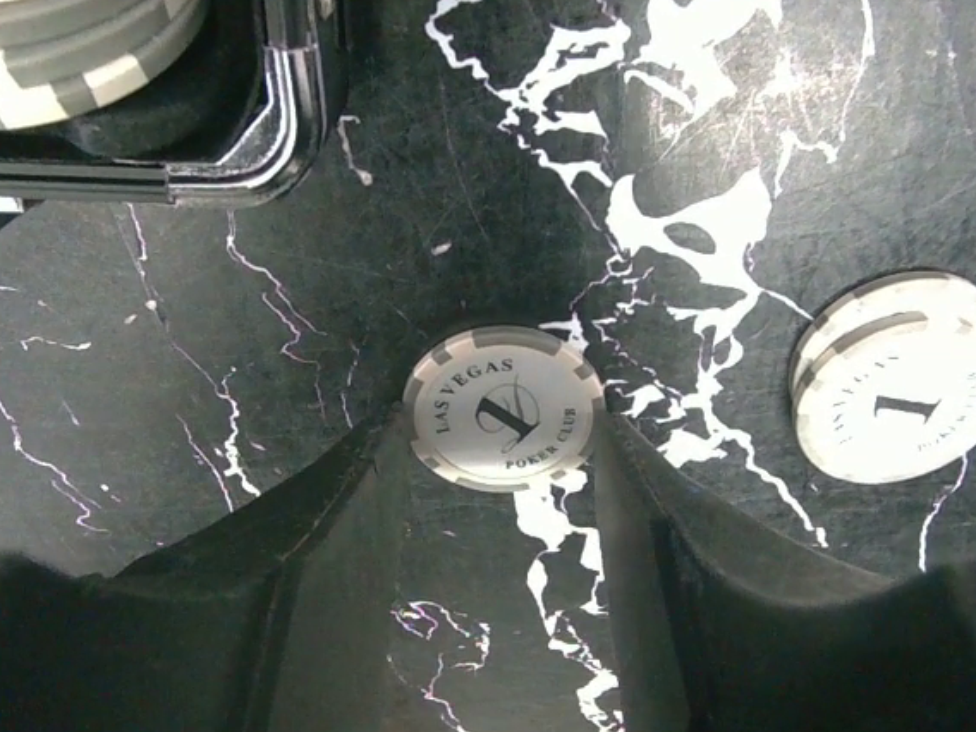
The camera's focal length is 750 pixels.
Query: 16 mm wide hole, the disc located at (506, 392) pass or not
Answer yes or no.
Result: no
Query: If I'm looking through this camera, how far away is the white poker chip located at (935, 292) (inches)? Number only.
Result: 5.2
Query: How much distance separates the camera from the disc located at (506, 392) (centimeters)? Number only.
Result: 14.1
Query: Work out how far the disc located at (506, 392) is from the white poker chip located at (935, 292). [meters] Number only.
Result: 0.079
